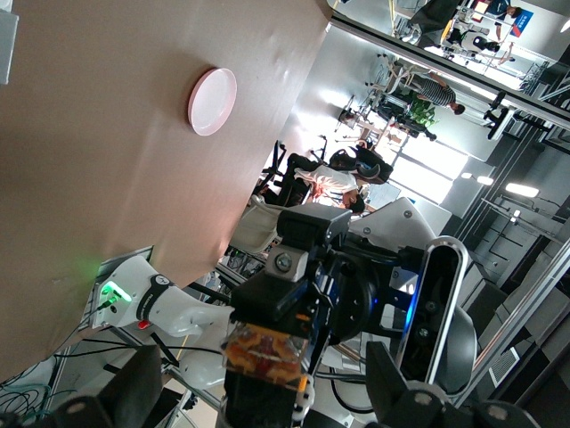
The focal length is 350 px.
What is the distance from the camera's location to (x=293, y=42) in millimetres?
1139

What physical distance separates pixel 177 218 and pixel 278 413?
0.91 metres

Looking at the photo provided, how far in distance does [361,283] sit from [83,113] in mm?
564

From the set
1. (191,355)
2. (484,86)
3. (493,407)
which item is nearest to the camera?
(493,407)

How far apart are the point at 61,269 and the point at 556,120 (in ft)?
4.95

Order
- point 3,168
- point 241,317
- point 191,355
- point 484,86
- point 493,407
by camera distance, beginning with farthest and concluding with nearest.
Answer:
point 484,86, point 191,355, point 3,168, point 241,317, point 493,407

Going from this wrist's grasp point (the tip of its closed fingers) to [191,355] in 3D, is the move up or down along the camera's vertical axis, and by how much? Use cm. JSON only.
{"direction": "down", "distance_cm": 24.7}

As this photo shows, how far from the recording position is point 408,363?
0.919ft

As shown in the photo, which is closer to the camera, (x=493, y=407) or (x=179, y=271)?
(x=493, y=407)

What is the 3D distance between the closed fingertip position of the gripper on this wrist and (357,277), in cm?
14.3

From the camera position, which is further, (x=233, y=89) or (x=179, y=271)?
(x=179, y=271)

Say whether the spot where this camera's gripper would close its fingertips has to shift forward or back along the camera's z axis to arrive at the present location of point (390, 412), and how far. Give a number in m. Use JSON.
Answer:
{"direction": "back", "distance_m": 0.066}

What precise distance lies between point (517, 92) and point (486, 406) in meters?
1.38

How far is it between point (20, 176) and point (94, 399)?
58.7 cm

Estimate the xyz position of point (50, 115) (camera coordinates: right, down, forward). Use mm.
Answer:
(-377, -162, 542)

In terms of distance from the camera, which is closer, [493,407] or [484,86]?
[493,407]

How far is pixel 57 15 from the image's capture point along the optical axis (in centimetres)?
47.9

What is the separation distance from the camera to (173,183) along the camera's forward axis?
0.94m

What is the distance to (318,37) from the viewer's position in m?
1.29

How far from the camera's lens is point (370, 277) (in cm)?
30.7

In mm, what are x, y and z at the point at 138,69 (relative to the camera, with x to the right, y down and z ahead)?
(-282, -281, 647)

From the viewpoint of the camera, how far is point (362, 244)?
0.33 m

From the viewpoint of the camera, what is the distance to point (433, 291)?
0.28m

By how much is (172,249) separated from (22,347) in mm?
468

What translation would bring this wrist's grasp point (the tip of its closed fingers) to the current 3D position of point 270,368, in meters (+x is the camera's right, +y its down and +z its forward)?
(-0.001, 0.031, 0.049)

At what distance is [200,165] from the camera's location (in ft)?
3.34

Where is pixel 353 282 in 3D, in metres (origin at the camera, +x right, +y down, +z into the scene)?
(0.055, 0.054, 0.291)
